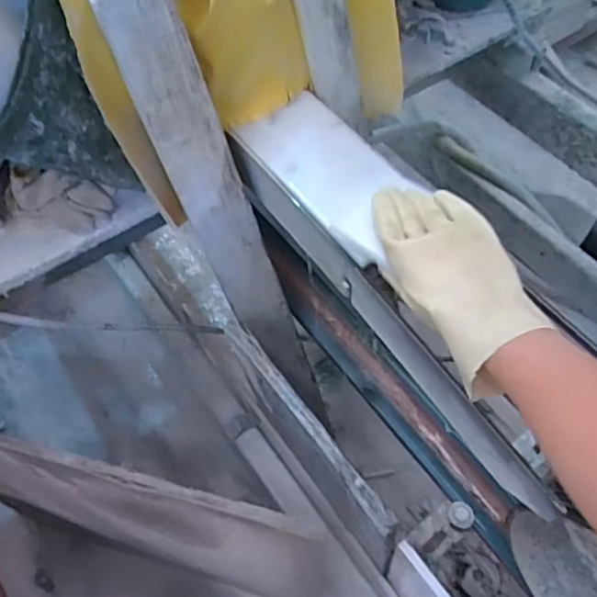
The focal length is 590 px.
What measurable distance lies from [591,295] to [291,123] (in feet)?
2.951

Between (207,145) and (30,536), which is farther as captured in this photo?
(30,536)

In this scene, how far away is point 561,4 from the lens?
1.625 metres

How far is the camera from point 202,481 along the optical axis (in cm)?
119.4

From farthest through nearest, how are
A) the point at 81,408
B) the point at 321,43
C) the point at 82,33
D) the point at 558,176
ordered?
the point at 558,176 > the point at 81,408 > the point at 321,43 > the point at 82,33

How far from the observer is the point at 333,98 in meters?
0.686

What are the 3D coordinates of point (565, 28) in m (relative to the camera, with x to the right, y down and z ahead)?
(0.798, -0.809, 1.753)

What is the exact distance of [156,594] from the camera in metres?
1.107

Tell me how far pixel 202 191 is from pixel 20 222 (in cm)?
21.0

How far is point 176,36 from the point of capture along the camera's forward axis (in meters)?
0.504

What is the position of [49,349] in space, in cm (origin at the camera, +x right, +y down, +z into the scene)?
(-58.4, 11.9, 137.3)

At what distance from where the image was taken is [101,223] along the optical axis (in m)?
0.652

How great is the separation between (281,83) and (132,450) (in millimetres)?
893

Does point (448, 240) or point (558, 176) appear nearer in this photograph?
point (448, 240)

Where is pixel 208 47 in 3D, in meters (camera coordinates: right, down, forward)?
(-0.087, -0.244, 0.570)

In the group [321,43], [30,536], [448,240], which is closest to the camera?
[448,240]

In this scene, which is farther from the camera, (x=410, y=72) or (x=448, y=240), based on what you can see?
(x=410, y=72)

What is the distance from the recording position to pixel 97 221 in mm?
649

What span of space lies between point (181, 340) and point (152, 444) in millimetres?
247

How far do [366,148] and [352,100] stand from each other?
121 mm

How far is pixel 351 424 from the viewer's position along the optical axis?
1253 mm

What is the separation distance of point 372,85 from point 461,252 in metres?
0.344

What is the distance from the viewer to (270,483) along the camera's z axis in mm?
1025
